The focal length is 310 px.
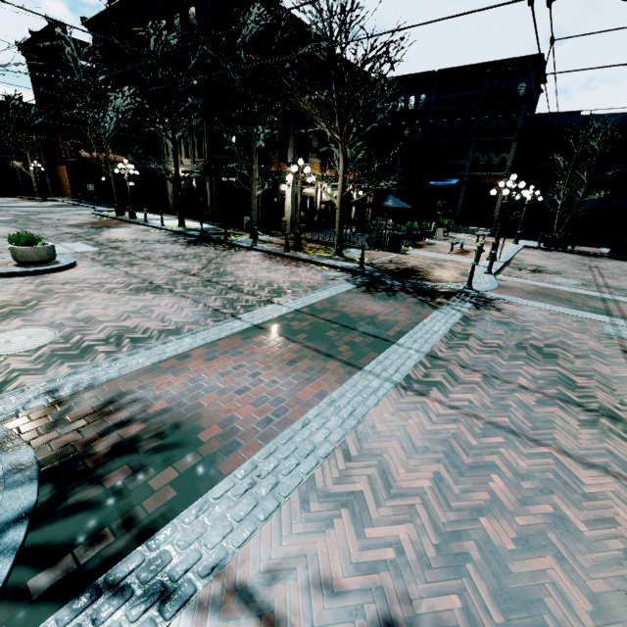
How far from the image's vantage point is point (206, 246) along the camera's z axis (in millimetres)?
14383

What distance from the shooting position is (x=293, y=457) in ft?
10.9

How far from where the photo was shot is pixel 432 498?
298 cm

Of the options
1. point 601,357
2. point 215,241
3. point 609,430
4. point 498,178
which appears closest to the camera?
point 609,430

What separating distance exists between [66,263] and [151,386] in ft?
25.8

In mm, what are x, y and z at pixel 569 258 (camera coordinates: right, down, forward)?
(14594, -3153, 17859)

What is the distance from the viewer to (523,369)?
5.41 meters

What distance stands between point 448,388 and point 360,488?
7.87 ft

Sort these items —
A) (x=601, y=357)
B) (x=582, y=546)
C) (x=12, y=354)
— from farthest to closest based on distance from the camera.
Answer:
(x=601, y=357)
(x=12, y=354)
(x=582, y=546)

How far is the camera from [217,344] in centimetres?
558

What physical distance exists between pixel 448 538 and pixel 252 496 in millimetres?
1726

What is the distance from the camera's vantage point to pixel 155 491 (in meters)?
2.86

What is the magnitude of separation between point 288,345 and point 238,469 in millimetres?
2771

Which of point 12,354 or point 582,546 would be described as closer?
point 582,546

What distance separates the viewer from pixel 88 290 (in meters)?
7.84

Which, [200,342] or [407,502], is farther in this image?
[200,342]

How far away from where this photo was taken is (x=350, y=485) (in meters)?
3.05

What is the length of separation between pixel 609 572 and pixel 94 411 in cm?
521

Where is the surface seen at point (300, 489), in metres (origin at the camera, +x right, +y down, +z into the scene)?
(-0.13, 1.67, 2.98)

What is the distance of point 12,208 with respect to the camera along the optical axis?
79.9 ft

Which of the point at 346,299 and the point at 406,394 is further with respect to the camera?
the point at 346,299

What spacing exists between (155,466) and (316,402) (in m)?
1.99

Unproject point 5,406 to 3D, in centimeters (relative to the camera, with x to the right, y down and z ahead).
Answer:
(-372, 112, 378)
